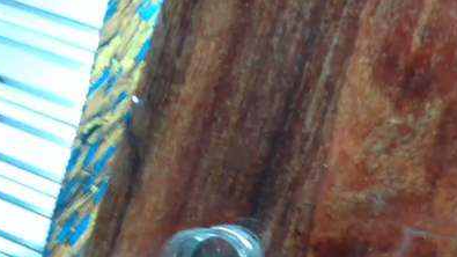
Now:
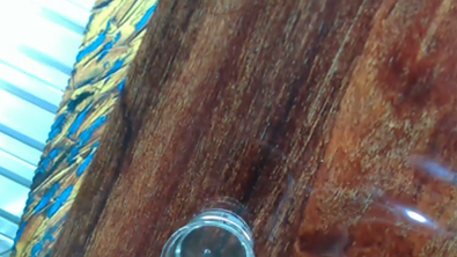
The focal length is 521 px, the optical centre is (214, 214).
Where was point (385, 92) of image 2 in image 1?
[382, 88]
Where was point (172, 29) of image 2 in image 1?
[167, 57]
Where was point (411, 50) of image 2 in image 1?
[403, 43]
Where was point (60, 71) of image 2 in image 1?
[74, 109]
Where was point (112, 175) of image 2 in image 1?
[125, 200]
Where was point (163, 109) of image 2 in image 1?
[165, 132]
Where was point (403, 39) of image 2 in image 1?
[393, 34]
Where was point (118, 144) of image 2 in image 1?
[128, 170]
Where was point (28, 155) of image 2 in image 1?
[51, 190]
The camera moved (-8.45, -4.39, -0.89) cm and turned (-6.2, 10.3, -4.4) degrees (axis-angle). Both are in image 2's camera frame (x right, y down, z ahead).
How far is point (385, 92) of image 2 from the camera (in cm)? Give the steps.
Same point in image 1: (382, 88)
Lens distortion: small
Corrected for the turn = (382, 88) rotated by (6.2, -10.3, 4.4) degrees = (298, 43)
Shift in x = 298 - 385 = -87 px
Pixels from centre = 298 - 214 = 84 px
Depth = (focal length * move right - pixels from centre * move ahead) / shift = (521 * (-8.45) - 84 * (-0.89)) / (-87) = (-4402.45 - (-74.76)) / (-87) = -4327.69 / (-87) = 49.7 cm
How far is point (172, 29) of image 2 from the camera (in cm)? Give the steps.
Same point in image 1: (167, 57)
Lens distortion: small
Corrected for the turn = (167, 57) rotated by (6.2, -10.3, 4.4) degrees = (82, -20)
Shift in x = 82 - 172 = -90 px
Pixels from centre = 82 - 214 = -132 px
Depth = (focal length * move right - pixels from centre * move ahead) / shift = (521 * (-8.45) - (-132) * (-0.89)) / (-90) = (-4402.45 - 117.48) / (-90) = -4519.93 / (-90) = 50.2 cm
